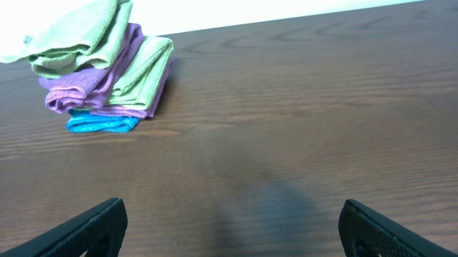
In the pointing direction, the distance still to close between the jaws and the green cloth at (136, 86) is 24.0 centimeters.
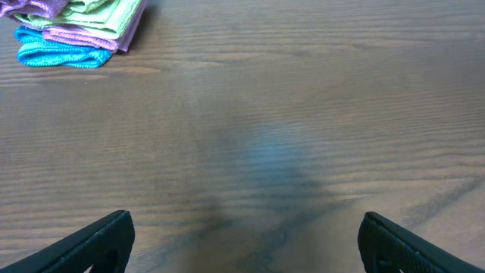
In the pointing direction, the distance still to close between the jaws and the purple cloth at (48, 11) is 18.5 centimeters.
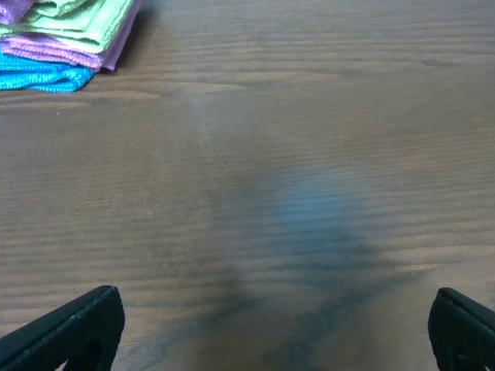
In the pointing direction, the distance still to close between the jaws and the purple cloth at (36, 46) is 20.7 centimeters.
